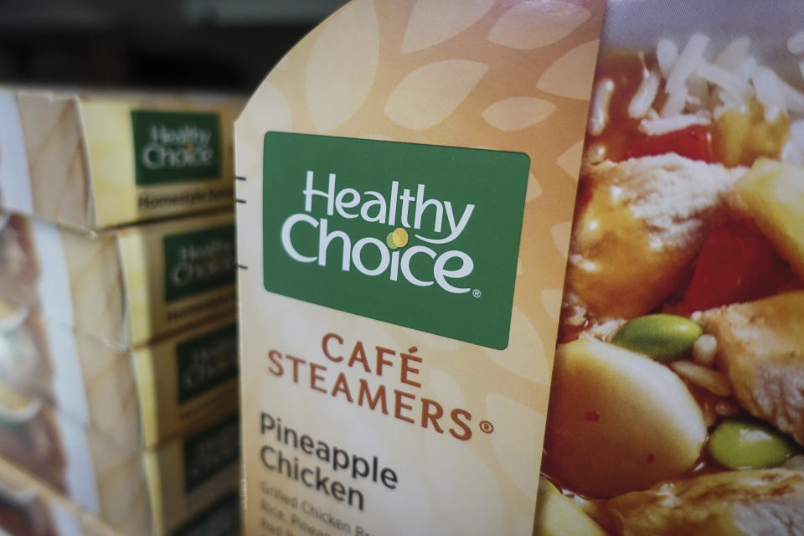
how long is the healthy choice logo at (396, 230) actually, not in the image Approximately 0.029 metres.
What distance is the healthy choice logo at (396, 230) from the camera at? Approximately 0.080 metres.
